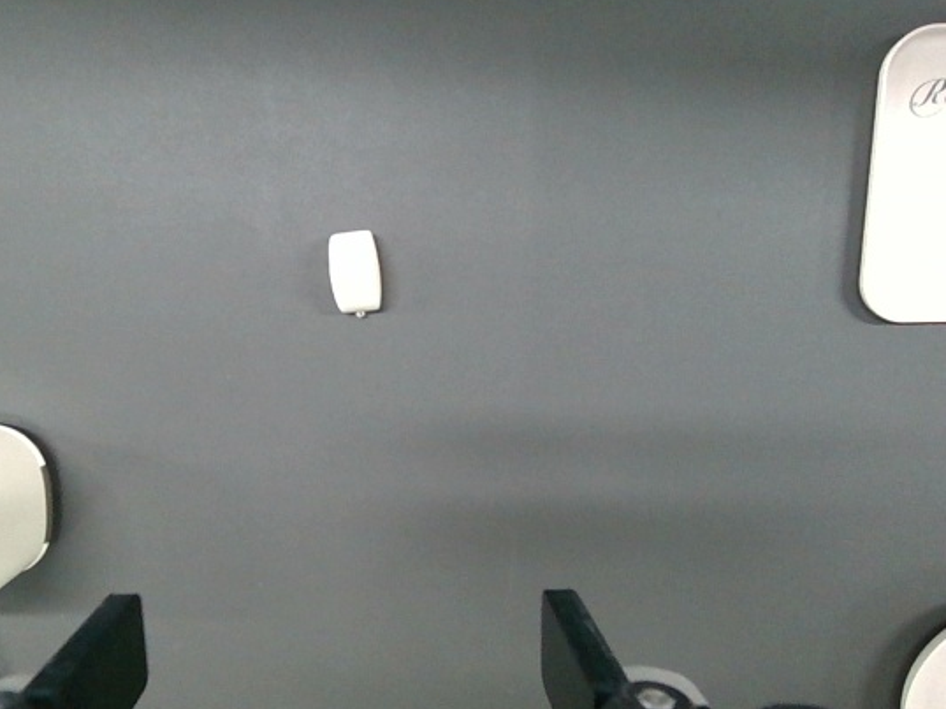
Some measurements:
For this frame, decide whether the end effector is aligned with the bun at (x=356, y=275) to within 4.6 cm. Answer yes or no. No.
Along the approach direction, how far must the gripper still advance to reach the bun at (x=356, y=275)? 37.9 cm.
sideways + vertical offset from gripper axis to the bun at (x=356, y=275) 1.6 cm left; 11.0 cm up.
